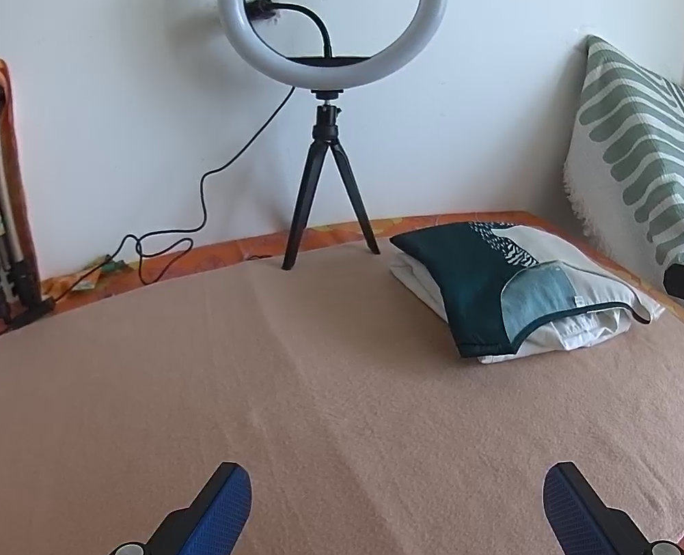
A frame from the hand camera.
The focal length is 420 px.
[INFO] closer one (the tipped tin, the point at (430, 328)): not found
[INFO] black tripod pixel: (327, 110)
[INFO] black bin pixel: not found
